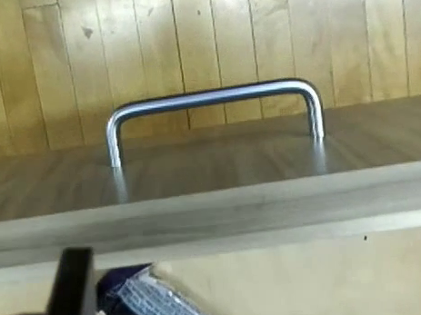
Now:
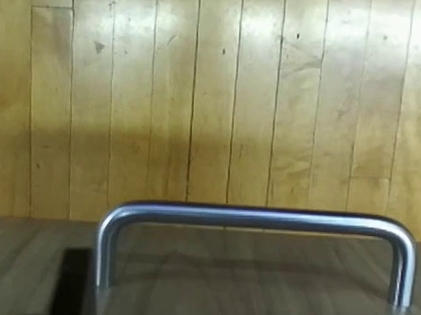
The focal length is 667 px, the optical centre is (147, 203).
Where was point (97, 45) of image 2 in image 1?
[86, 31]
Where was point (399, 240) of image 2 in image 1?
[310, 94]
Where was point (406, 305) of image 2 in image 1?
[325, 131]
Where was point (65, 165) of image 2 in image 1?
[80, 144]
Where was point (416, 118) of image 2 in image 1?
[383, 34]
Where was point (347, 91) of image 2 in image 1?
[316, 23]
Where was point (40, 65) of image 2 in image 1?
[40, 60]
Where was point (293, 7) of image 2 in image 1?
out of view
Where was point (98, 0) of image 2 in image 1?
out of view
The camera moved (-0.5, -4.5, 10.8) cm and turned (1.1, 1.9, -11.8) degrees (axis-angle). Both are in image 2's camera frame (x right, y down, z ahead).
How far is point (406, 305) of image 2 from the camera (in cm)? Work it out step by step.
In image 1: (325, 131)
Lens distortion: small
Without the rotation = (325, 131) rotated by (-1.1, -1.9, 11.8) degrees = (311, 180)
Parallax in y = 180 − 305 = -125 px
Pixels from centre = 180 − 203 = -23 px
Depth = (focal length × move down − pixels from centre × move ahead) / parallax = (667 × (-4.5) − (-23) × 10.8) / (-125) = (-3001.5 − (-248.4)) / (-125) = -2753.1 / (-125) = 22.0 cm
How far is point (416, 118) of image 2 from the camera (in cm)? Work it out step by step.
In image 1: (383, 34)
Lens distortion: small
Without the rotation = (383, 34) rotated by (-1.1, -1.9, 11.8) degrees = (385, 98)
Parallax in x = 385 − 416 = -31 px
Pixels from centre = 385 − 147 = 238 px
Depth = (focal length × move right − pixels from centre × move ahead) / parallax = (667 × (-0.5) − 238 × 10.8) / (-31) = (-333.5 − 2570.4) / (-31) = -2903.9 / (-31) = 93.7 cm
